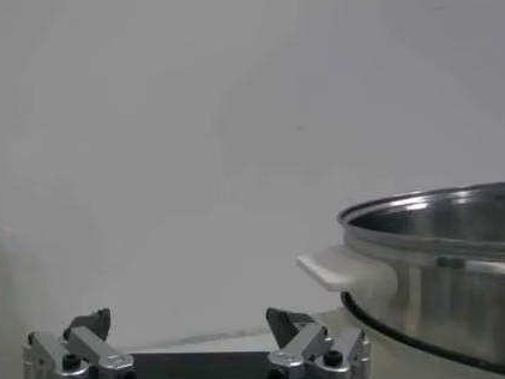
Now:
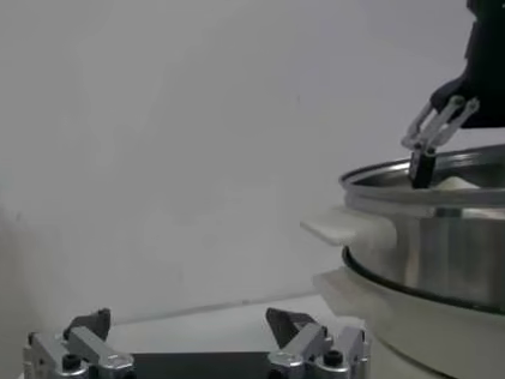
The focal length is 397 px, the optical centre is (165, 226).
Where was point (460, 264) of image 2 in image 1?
[463, 318]
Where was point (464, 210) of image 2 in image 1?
[467, 262]
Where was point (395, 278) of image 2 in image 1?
[395, 326]
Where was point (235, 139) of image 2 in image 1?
[234, 166]
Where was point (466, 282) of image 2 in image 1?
[470, 337]
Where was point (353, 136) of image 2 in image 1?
[353, 164]
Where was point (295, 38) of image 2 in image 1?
[295, 67]
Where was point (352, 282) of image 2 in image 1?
[350, 326]
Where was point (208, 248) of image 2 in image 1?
[205, 275]
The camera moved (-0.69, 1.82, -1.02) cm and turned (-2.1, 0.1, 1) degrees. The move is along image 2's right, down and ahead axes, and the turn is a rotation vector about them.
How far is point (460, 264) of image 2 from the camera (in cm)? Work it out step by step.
Match in image 1: (463, 318)
Lens distortion: small
Corrected for the turn = (463, 318) rotated by (2.1, -0.1, -1) degrees = (461, 298)
Disparity in y = 298 - 264 = 34 px
Pixels from centre = 298 - 226 = 72 px
Depth = (focal length × move down - pixels from centre × move ahead) / disparity = (397 × 1.82 - 72 × (-1.02)) / 34 = (722.54 - (-73.44)) / 34 = 795.98 / 34 = 23.4 cm
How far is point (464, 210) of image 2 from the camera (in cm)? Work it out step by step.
Match in image 1: (467, 262)
Lens distortion: small
Corrected for the turn = (467, 262) rotated by (2.1, -0.1, -1) degrees = (466, 242)
Disparity in y = 242 - 210 = 32 px
Pixels from centre = 242 - 226 = 16 px
Depth = (focal length × move down - pixels from centre × move ahead) / disparity = (397 × 1.82 - 16 × (-1.02)) / 32 = (722.54 - (-16.32)) / 32 = 738.86 / 32 = 23.1 cm
